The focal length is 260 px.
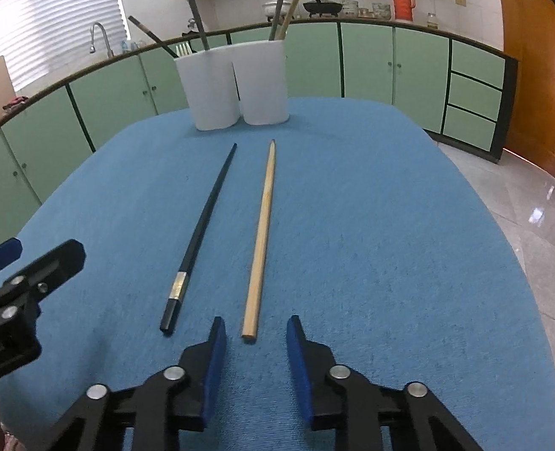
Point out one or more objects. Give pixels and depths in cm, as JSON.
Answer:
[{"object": "blue table", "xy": [383, 244], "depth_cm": 16.4}, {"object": "white holder", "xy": [263, 84], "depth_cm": 31.2}, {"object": "black chopstick", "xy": [198, 232], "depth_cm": 18.3}, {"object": "wooden chopstick", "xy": [262, 239], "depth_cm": 17.0}]

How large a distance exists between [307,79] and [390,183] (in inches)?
73.55

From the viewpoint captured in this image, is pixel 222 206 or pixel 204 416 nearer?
pixel 204 416

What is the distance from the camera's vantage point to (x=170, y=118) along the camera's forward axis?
0.471 meters

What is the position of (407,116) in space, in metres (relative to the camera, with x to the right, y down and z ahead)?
(0.221, -0.189, 0.377)

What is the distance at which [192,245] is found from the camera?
173mm

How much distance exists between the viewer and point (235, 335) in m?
0.124

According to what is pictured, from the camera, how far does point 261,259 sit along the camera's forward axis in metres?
0.157

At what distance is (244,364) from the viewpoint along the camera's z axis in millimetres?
112

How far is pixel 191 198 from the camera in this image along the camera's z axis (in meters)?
0.226

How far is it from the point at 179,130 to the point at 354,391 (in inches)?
16.93

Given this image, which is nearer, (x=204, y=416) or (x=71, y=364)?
(x=204, y=416)

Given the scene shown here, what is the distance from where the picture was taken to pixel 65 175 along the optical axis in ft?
3.526

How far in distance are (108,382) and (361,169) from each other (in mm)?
262

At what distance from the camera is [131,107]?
1302 mm

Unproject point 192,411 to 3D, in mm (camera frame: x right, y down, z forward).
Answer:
(-23, 52, 57)

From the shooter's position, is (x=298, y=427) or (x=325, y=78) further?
(x=325, y=78)

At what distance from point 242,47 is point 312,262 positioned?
0.284 m
